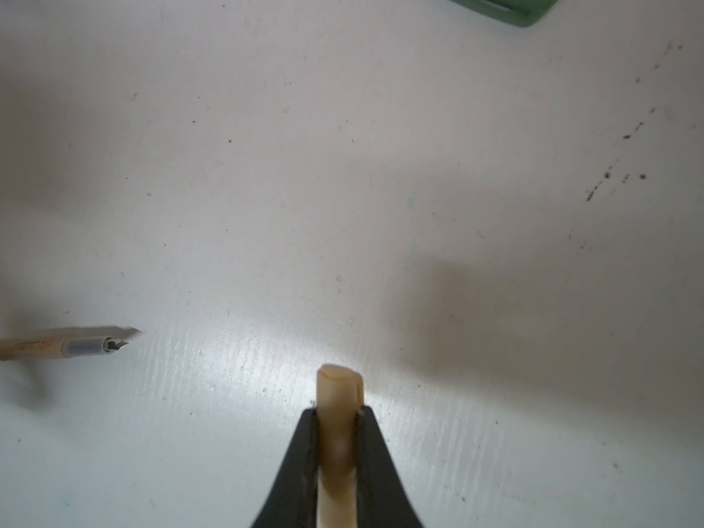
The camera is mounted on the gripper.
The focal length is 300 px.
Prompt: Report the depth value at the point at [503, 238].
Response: The camera is 13.6 cm from the point at [503, 238].

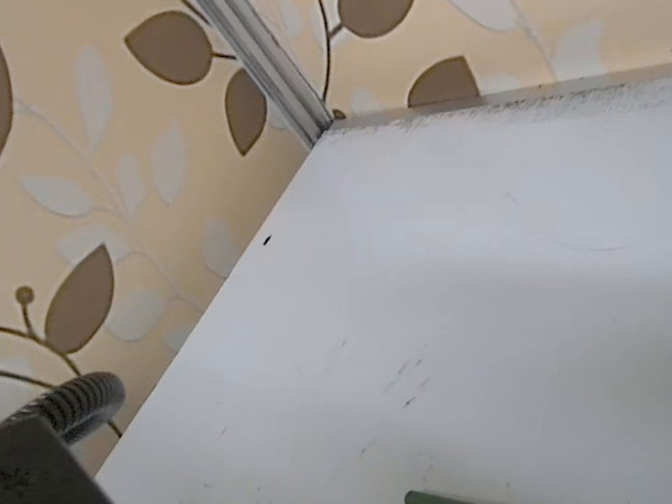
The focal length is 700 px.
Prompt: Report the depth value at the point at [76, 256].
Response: The camera is 69.9 cm from the point at [76, 256].

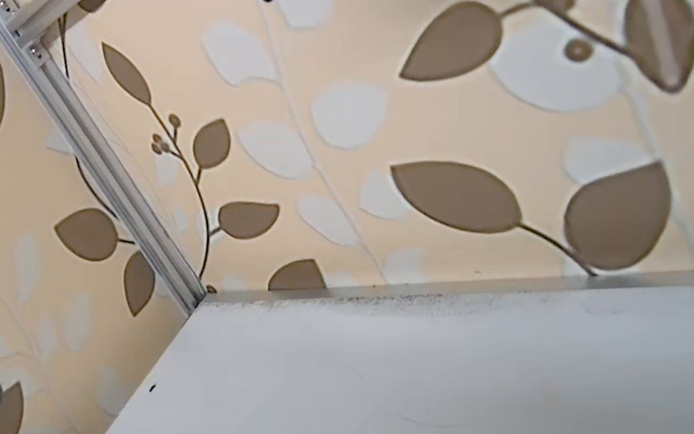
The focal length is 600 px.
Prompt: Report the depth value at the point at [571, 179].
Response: The camera is 55.8 cm from the point at [571, 179].

